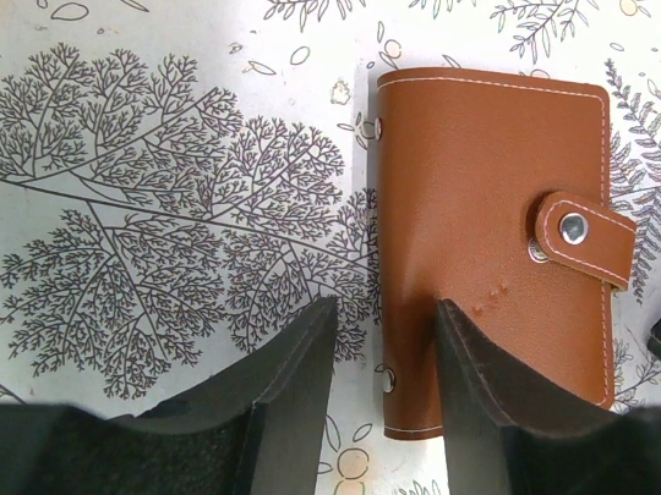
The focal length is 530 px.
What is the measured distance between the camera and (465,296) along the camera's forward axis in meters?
0.150

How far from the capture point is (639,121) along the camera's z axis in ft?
0.619

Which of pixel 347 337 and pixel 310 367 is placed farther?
pixel 347 337

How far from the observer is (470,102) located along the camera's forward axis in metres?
0.150

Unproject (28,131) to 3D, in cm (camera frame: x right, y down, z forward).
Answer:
(-7.4, -2.9, 13.9)

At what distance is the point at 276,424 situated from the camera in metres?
0.079

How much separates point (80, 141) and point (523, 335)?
13.3 cm

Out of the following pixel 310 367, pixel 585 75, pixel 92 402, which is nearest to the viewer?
pixel 310 367

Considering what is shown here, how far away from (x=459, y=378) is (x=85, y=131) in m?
0.111

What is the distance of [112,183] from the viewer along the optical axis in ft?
0.467

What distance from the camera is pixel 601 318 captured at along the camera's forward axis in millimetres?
158

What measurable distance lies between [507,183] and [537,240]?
1.9cm

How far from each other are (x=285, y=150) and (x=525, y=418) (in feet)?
0.352

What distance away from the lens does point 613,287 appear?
0.533 ft

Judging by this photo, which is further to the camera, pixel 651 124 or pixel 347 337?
pixel 651 124

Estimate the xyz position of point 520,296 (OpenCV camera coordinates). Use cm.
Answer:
(5.7, 1.5, 15.2)

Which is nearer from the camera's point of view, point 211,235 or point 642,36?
point 211,235

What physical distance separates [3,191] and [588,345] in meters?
0.166

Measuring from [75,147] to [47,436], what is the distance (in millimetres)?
122

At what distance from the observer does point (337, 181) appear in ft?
0.515

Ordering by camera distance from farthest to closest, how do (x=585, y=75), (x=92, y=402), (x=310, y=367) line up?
(x=585, y=75) > (x=92, y=402) > (x=310, y=367)

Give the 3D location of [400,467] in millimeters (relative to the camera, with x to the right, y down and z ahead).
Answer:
(21, 66, 156)

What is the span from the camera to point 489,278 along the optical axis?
15.0cm
